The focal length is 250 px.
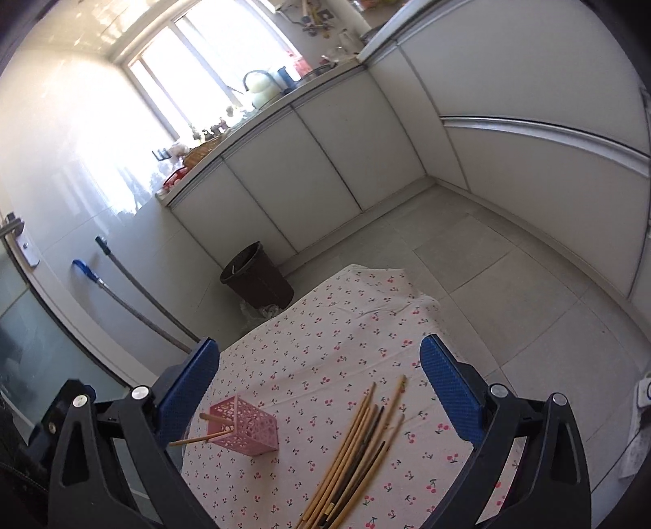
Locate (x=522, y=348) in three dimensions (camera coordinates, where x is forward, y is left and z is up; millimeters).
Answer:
(428, -475, -187)

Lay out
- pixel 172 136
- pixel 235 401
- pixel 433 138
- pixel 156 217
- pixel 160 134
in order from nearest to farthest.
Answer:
pixel 235 401 < pixel 433 138 < pixel 156 217 < pixel 160 134 < pixel 172 136

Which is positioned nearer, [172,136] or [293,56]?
[293,56]

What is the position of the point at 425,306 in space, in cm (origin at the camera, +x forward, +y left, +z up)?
(42.3, -18.8, -6.6)

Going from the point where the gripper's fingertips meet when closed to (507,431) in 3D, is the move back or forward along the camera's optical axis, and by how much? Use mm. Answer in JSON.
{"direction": "back", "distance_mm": 84}

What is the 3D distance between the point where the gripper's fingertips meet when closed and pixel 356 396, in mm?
277

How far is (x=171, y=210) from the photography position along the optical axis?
1140 mm

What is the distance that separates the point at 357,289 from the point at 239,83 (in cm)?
171.3

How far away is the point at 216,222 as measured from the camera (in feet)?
3.945

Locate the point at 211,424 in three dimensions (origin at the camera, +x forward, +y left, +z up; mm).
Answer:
(329, 182, -257)

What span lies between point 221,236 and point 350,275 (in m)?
0.913

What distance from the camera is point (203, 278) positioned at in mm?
1141

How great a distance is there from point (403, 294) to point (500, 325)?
0.297 meters

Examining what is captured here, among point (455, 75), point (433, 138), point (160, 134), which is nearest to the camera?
point (455, 75)

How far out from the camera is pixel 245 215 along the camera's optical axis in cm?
120.3

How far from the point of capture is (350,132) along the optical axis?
103.8 centimetres

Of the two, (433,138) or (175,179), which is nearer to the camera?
(433,138)

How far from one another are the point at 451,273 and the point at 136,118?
6.570 feet

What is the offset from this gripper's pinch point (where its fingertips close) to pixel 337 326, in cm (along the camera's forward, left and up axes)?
(35.2, -3.1, -7.5)

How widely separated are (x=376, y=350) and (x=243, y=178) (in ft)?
3.350

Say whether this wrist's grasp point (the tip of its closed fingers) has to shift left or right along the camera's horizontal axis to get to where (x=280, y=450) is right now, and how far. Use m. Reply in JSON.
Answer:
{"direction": "left", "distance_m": 0.068}

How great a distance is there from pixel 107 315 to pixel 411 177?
4.685 feet

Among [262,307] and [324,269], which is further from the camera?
[324,269]

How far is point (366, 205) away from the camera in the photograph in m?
1.240

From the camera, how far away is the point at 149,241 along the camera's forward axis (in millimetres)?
903

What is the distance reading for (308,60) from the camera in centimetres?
122.2

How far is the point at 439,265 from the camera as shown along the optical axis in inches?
31.76
